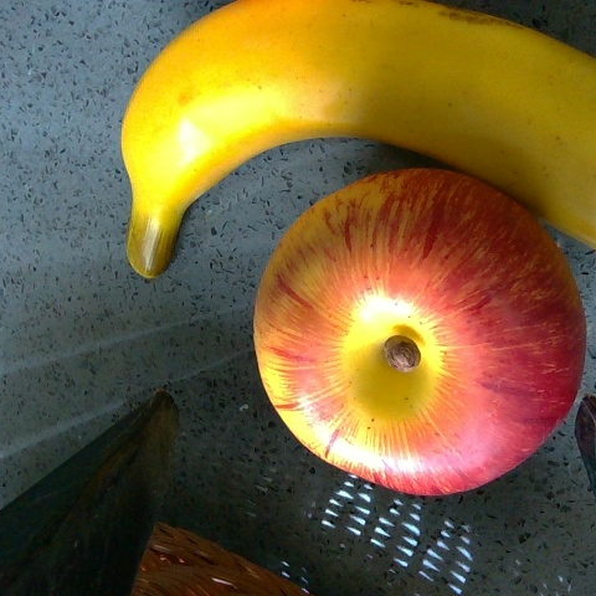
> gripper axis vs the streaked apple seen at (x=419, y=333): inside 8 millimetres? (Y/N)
N.
